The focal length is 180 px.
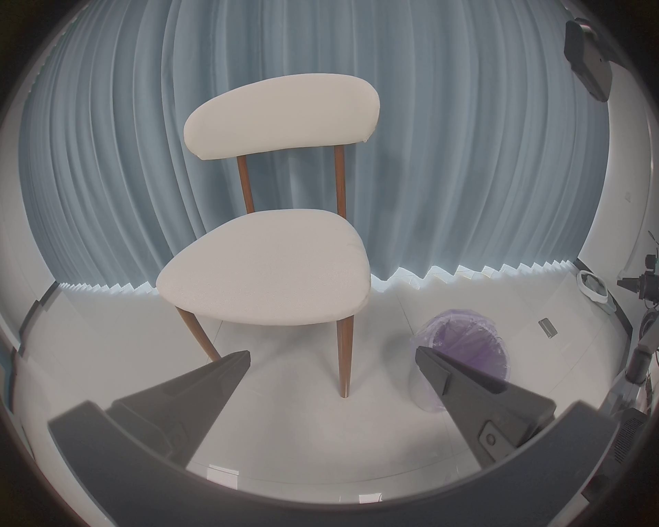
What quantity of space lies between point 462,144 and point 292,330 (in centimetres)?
94.4

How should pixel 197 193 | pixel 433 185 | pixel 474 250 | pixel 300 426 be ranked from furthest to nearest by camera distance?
pixel 474 250
pixel 433 185
pixel 197 193
pixel 300 426

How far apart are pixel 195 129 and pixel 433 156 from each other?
765 millimetres

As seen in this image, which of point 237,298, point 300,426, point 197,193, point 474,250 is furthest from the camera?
point 474,250

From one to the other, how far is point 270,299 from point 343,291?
0.098 meters

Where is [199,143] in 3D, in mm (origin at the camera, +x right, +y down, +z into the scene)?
(-325, -301, 327)

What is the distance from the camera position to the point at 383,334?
640 millimetres

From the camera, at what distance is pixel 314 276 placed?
10.31 inches

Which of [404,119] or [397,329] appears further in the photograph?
[397,329]

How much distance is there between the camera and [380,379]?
1.656 ft

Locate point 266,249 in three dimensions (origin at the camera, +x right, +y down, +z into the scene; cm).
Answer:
(-11.6, -2.5, 31.7)

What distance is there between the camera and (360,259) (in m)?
0.297

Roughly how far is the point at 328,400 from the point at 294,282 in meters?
0.446

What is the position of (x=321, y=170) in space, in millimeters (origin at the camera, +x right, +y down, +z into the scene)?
(-30, -326, 576)

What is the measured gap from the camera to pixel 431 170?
582 mm

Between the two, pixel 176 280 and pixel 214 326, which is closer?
pixel 176 280

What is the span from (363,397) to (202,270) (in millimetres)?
551

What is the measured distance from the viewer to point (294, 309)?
0.709 feet

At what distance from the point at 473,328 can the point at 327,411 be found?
1.566 ft

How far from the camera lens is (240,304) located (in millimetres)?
218

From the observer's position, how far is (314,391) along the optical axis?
48.5 cm

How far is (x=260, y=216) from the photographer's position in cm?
45.7

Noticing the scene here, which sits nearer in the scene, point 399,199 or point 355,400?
point 355,400
